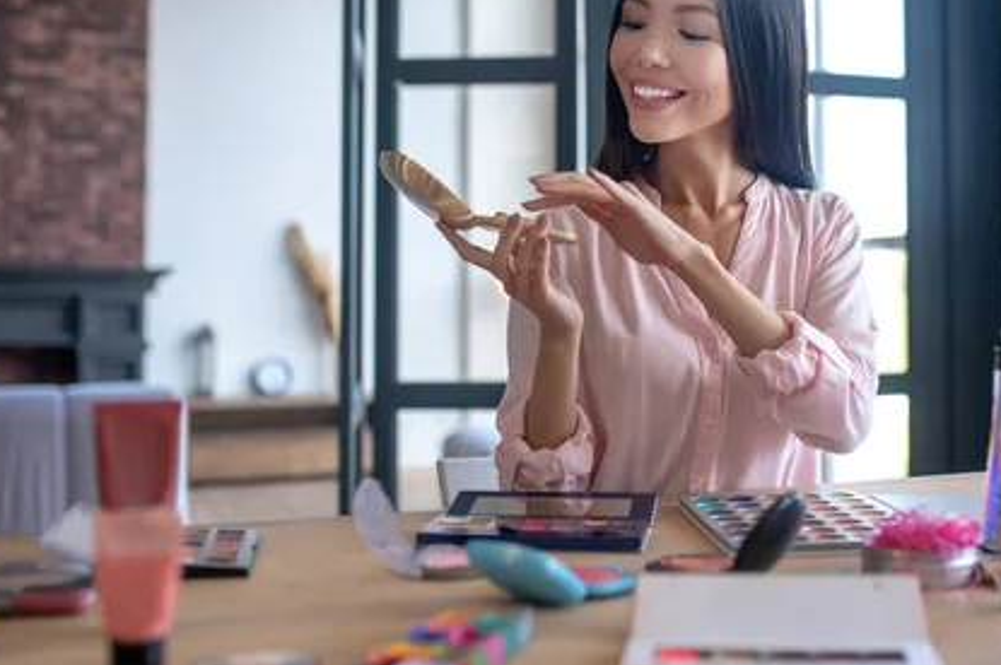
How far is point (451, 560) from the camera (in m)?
0.942
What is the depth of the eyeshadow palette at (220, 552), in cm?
100.6
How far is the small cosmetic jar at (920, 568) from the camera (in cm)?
92.0
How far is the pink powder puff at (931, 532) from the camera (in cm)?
94.0
